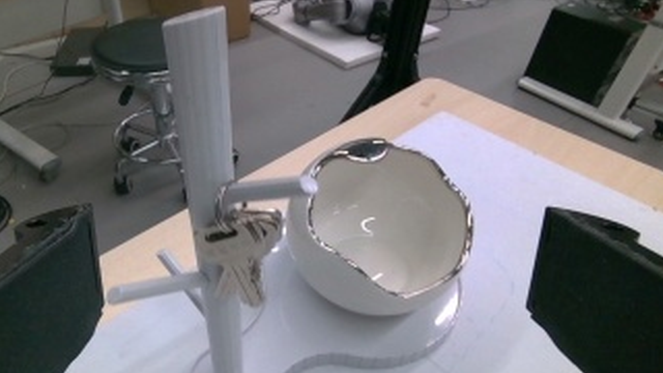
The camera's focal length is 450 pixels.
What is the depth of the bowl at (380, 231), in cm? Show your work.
Real size ≈ 13.1 cm
Edge pixels: (351, 310), (405, 149)
Size in the image = √((405 − 351)² + (310 − 149)²) = 170 px
Depth = focal length × real size / size in the image = 450 × 13.1 / 170 = 34.7 cm
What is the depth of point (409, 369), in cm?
32.7
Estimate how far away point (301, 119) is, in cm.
176.8
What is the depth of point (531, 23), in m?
2.57
